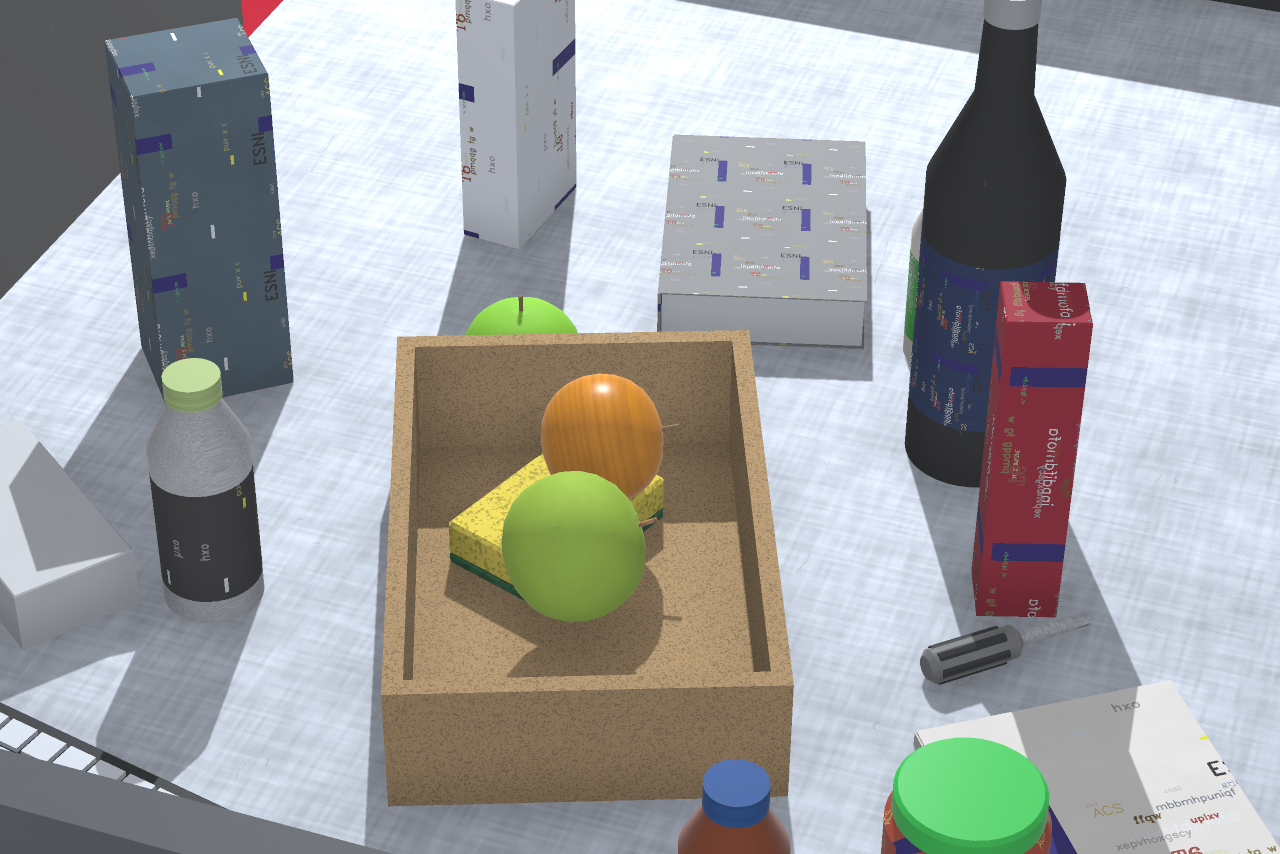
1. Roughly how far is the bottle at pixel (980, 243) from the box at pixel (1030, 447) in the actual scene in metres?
0.13 m.
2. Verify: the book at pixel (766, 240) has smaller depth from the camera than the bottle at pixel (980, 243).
No.
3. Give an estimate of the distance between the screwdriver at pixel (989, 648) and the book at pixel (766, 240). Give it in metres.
0.37 m.
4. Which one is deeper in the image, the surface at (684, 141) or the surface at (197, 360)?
The surface at (684, 141).
